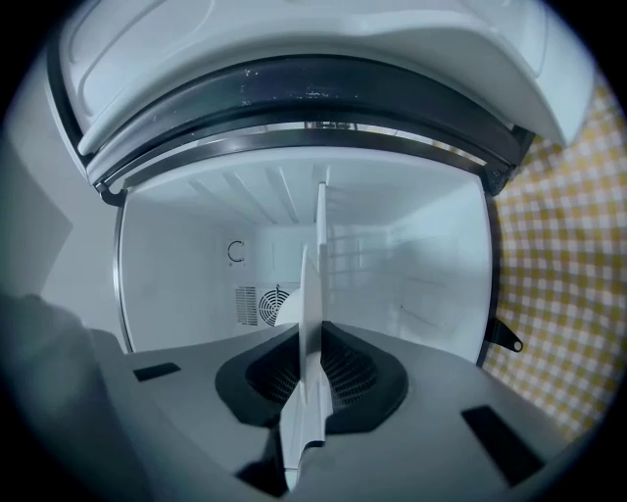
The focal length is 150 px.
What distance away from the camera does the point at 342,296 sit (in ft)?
0.952

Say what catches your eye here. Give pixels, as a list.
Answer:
- plate (290, 309)

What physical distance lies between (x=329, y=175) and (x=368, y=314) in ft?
0.915

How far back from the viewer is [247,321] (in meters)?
0.285

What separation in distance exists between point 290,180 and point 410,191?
0.128 meters

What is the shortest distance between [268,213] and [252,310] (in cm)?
20.5

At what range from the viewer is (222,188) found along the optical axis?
127 millimetres

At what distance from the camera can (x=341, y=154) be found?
0.317 feet

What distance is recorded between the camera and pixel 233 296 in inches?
11.30

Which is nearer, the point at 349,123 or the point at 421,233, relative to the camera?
the point at 349,123

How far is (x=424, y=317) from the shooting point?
0.185 metres

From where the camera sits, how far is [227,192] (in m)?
0.136

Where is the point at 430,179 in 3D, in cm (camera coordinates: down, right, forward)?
(-6.8, 11.2, 11.2)

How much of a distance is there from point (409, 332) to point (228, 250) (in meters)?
0.388

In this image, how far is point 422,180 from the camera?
0.116 m

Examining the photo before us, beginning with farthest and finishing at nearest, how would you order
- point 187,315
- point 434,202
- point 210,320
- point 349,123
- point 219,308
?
1. point 219,308
2. point 210,320
3. point 187,315
4. point 434,202
5. point 349,123

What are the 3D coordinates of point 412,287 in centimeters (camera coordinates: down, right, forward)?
(6.3, 16.8, 22.0)

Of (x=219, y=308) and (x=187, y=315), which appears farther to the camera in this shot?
(x=219, y=308)
